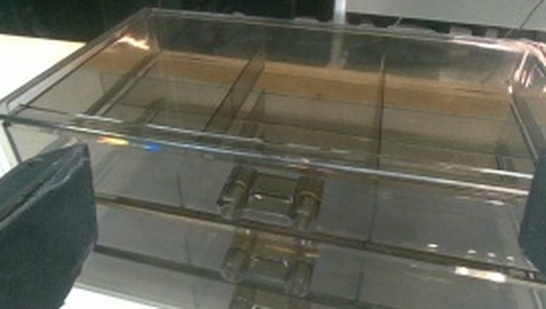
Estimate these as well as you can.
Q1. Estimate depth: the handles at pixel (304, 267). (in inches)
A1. About 6.7 inches.

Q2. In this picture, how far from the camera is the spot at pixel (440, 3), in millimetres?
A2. About 1551 millimetres.

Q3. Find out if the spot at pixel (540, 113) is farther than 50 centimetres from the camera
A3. Nope.

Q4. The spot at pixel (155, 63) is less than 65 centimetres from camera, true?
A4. Yep.

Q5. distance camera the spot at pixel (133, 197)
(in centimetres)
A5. About 17.4 centimetres.

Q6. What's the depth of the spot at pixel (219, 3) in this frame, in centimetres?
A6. About 195.7 centimetres.

